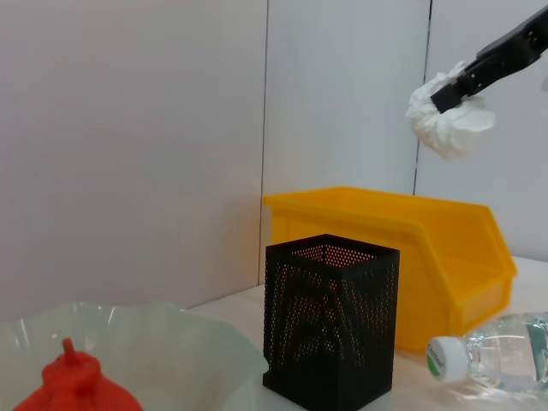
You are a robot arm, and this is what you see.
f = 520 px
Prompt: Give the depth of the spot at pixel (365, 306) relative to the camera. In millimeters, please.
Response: 355 millimeters

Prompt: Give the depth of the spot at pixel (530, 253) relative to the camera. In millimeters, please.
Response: 798 millimeters

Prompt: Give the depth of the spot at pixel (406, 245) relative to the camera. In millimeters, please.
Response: 438 millimeters

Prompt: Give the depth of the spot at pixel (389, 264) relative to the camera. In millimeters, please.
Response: 366 millimeters

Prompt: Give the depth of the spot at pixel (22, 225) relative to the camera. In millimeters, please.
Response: 403 millimeters

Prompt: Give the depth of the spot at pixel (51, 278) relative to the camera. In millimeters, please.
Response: 426 millimeters

